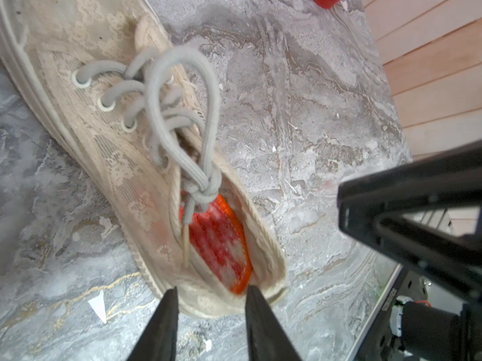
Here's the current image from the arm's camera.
gripper lateral delta to the beige sneaker at (73, 25):
Left by 7.5 centimetres
wrist-cam fingertip alignment to the orange-red insole:
Right by 0.4 centimetres, up by 0.1 centimetres
remaining TCP advance to the orange-red insole:
4.4 centimetres
axial distance tip to the beige sneaker at (73, 25):
8.1 centimetres
